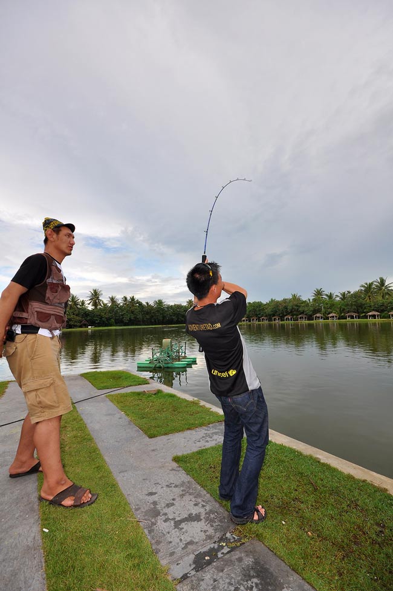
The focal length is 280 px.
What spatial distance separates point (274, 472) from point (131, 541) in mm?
1767

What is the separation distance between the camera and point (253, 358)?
2012 centimetres

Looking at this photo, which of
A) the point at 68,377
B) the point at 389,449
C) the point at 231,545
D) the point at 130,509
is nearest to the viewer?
the point at 231,545

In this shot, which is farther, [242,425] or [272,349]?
[272,349]

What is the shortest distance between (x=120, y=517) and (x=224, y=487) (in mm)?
1011

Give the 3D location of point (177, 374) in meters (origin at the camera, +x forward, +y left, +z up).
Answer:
(15.27, 1.04, -4.32)

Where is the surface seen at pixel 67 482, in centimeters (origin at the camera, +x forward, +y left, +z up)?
(287, 133, -193)

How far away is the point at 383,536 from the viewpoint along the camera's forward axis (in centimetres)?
230

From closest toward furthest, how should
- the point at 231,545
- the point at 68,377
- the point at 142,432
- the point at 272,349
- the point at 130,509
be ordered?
the point at 231,545 → the point at 130,509 → the point at 142,432 → the point at 68,377 → the point at 272,349

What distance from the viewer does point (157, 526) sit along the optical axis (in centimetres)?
245

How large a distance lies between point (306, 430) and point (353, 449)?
4.05ft

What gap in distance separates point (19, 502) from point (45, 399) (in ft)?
3.72

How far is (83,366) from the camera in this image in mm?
18062

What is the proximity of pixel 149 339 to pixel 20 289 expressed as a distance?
122 ft

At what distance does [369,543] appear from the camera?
223cm

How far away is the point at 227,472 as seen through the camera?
2.75 meters

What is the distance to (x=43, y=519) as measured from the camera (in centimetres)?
255

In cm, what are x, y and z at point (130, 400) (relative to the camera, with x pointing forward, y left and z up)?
(662, 156, -249)

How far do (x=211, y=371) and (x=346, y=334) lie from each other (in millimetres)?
40507

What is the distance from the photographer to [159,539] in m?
2.31

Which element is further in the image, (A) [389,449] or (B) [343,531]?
(A) [389,449]

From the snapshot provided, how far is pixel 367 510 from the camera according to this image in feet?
8.59

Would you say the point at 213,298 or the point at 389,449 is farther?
the point at 389,449
